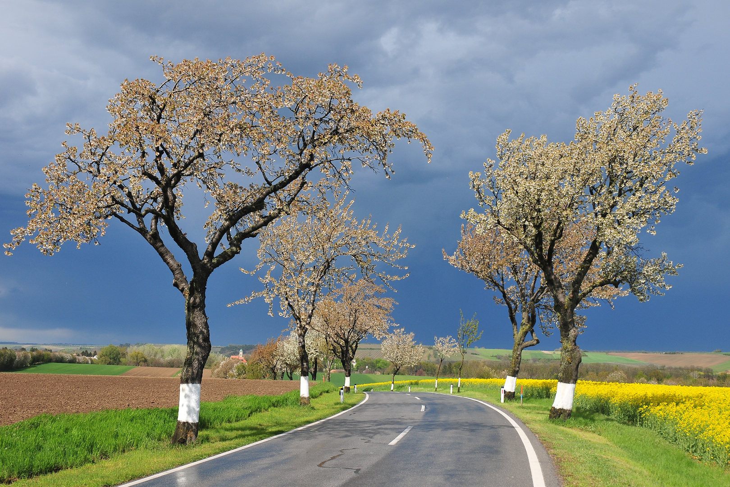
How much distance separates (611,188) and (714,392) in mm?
10700

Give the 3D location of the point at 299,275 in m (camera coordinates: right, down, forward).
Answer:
(-3.79, 1.88, 24.66)

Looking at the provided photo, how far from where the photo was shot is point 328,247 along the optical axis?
25.0 metres

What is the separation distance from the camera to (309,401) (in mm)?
23281

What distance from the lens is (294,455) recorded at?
9453mm

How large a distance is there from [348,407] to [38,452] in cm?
1724

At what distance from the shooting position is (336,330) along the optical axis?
48.0 metres

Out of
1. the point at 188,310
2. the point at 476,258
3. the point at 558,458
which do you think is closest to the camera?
the point at 558,458

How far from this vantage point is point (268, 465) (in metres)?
8.34

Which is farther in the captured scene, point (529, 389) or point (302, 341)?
point (529, 389)

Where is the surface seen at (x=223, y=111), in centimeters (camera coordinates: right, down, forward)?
(-447, -417, 1340)

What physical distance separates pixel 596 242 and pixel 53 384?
1681 inches

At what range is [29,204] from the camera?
11383mm

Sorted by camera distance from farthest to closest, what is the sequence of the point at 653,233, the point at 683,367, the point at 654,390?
the point at 683,367 > the point at 654,390 > the point at 653,233

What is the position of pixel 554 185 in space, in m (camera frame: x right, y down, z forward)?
(7.63, -2.33, 17.05)

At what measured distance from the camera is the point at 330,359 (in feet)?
229

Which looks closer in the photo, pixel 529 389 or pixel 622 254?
pixel 622 254

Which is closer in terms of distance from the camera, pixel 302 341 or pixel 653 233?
pixel 653 233

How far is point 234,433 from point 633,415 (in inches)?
648

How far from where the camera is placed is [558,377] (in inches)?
698

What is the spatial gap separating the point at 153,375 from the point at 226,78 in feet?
264

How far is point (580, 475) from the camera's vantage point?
784 centimetres

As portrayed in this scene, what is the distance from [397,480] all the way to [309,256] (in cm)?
1883
